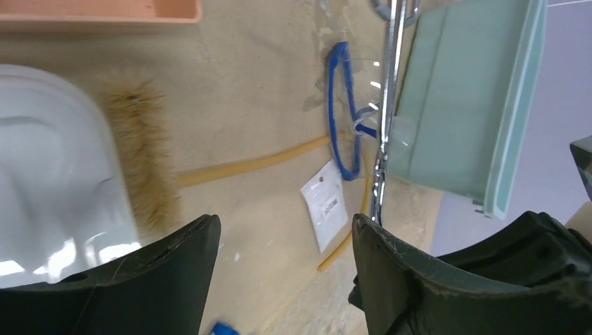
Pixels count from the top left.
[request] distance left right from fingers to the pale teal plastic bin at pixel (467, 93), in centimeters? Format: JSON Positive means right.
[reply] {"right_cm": 21.0}
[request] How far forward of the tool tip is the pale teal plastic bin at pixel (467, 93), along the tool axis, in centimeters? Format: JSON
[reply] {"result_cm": 23.0}
